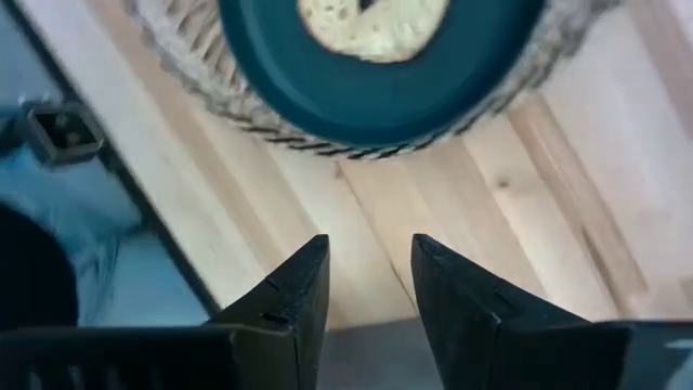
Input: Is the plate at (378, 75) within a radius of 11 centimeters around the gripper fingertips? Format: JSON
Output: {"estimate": false}
